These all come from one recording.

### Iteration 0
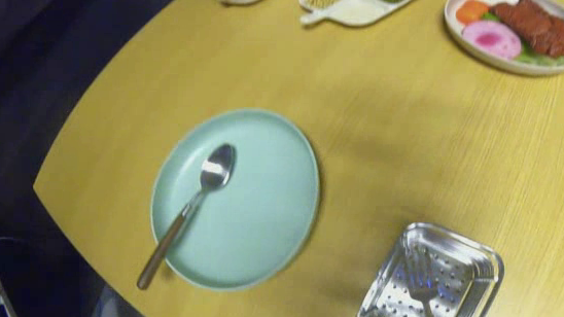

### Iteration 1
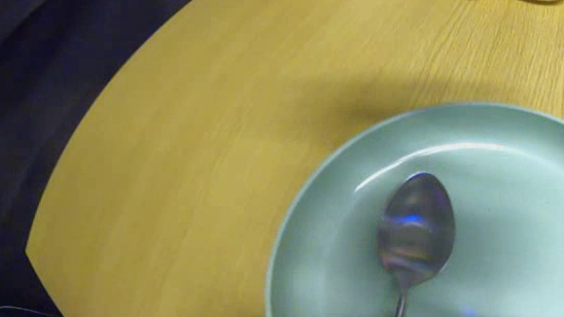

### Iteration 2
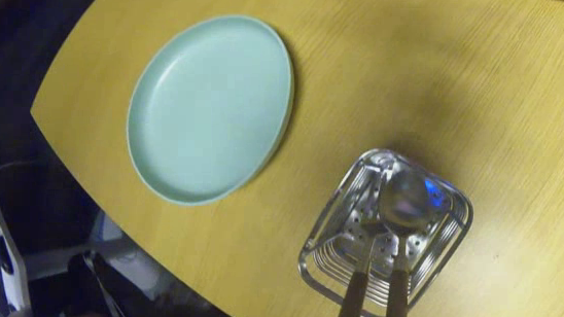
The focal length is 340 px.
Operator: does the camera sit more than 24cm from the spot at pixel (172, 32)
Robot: yes
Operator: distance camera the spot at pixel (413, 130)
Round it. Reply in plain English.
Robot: I'd say 26cm.
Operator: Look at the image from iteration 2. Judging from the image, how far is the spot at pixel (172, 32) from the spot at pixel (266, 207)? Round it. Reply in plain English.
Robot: Somewhere around 30cm.
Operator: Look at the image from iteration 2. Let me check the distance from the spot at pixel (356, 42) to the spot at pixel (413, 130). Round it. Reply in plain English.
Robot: They're about 11cm apart.
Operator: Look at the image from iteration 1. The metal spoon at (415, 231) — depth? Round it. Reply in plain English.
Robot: Approximately 15cm.
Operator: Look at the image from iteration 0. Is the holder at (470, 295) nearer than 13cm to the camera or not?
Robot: no
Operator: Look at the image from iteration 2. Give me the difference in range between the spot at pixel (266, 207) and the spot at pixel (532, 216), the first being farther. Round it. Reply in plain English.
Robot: Roughly 11cm farther from the camera.
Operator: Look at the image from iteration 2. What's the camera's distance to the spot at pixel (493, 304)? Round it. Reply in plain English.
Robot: Estimated at 21cm.
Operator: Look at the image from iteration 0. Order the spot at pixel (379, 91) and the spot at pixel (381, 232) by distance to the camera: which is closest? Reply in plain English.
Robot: I'd say the spot at pixel (381, 232).
